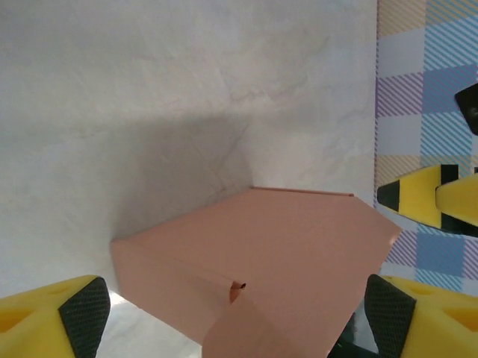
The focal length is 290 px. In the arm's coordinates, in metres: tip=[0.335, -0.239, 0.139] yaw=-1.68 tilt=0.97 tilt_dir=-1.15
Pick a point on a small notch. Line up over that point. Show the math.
Small notch: at (237, 286)
Going straight down, the gripper lands at: (73, 239)
Gap right in the picture ≈ 0.026 m
Gap up in the picture ≈ -0.012 m
Picture right, in the arm's axes = (cos(yaw), sin(yaw)) = (cos(-1.68), sin(-1.68)) = (-0.109, -0.994)
Picture up, in the arm's axes = (-sin(yaw), cos(yaw)) = (0.994, -0.109)
Move = gap right * picture right + gap up * picture up = 0.026 * (-0.109, -0.994) + (-0.012) * (0.994, -0.109) = (-0.015, -0.025) m
Target = tip + move = (0.335, -0.239) + (-0.015, -0.025) = (0.320, -0.264) m
Distance to move = sqrt((-0.015)^2 + (-0.025)^2) = 0.029 m
Lined up before moving (within 0.02 m)? 0.029 >= 0.02, so no
